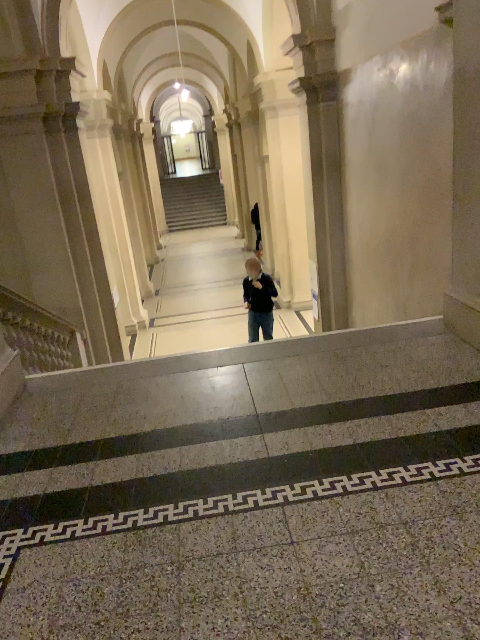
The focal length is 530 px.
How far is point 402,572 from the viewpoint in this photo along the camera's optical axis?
1.69 m

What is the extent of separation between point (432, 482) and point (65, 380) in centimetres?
235

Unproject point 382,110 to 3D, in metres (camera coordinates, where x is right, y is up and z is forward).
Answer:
(1.34, 1.90, 4.96)

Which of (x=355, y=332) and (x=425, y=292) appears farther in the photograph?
(x=425, y=292)

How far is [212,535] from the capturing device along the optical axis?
1.97 meters

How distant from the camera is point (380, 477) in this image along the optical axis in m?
2.14

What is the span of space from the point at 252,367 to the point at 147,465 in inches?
43.6

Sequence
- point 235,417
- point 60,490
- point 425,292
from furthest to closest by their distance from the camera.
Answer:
point 425,292
point 235,417
point 60,490

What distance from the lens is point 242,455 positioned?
8.01 feet

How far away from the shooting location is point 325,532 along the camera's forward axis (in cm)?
190

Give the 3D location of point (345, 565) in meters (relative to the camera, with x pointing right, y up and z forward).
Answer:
(0.35, -0.83, 1.74)

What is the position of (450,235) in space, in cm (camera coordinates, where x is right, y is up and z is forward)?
(151, 56, 381)

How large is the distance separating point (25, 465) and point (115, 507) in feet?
2.12

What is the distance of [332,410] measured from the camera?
272 cm

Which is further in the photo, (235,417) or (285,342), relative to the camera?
(285,342)

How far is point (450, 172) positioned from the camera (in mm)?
3525

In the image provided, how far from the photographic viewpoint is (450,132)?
3.79m

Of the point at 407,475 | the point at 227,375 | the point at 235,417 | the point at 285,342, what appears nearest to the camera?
the point at 407,475

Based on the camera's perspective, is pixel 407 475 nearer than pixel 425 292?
Yes

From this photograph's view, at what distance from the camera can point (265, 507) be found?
2.07m

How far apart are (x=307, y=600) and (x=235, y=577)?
255mm

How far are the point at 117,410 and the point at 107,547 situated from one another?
1.12 meters

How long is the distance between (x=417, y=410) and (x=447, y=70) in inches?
106
